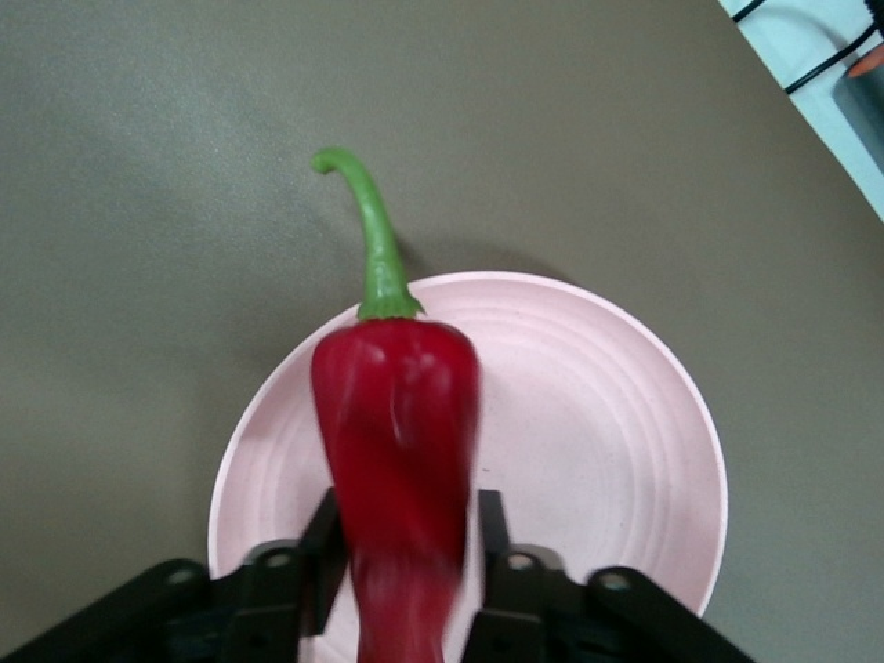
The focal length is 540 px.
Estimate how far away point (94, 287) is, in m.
0.199
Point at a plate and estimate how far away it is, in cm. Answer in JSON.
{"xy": [600, 449], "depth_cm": 22.5}
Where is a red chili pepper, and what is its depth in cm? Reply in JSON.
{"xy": [394, 376], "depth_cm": 12.1}
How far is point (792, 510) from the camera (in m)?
0.252
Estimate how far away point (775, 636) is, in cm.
25.8
